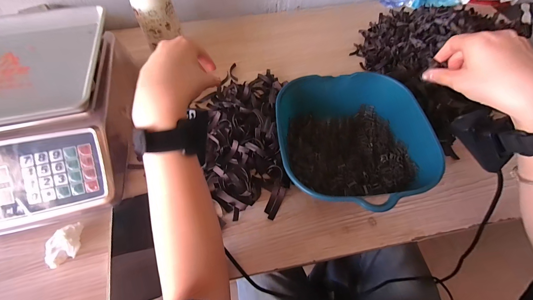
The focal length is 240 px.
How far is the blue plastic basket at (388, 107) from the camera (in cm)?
37.1
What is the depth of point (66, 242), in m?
0.316
